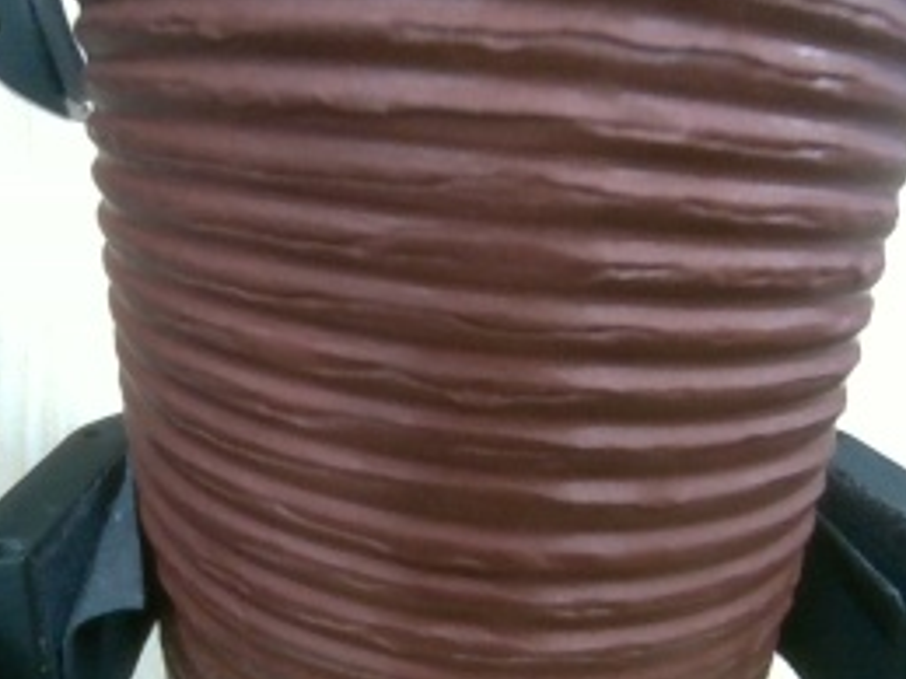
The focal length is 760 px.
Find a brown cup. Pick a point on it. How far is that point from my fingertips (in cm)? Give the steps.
Where the fingertips would meet: at (440, 443), depth ~ 11.2 cm
Brown cup: at (498, 414), depth ~ 4.6 cm
Forward = object depth - fingertip depth = 4.6 - 11.2 = -6.6 cm
Right of the fingertips ~ -0.2 cm
Down from the fingertips ~ -0.6 cm
Straight-line distance = sqrt(forward**2 + right**2 + down**2) = sqrt((-6.6)**2 + (-0.2)**2 + (-0.6)**2) = 6.6 cm
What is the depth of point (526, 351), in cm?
4.5
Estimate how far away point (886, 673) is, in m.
0.061
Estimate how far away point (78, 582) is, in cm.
6.6
